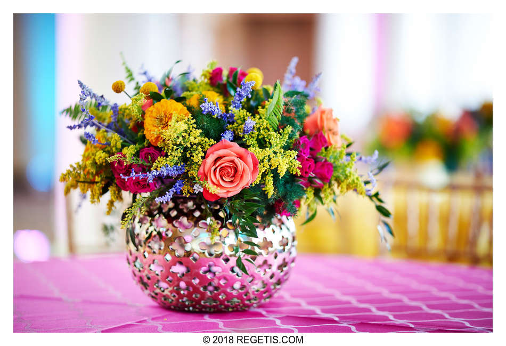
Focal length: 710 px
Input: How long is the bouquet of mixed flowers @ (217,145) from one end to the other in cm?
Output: 34.5
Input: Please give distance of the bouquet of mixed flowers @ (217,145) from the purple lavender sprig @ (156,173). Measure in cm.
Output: 6.9
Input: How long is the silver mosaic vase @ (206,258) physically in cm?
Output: 18.3
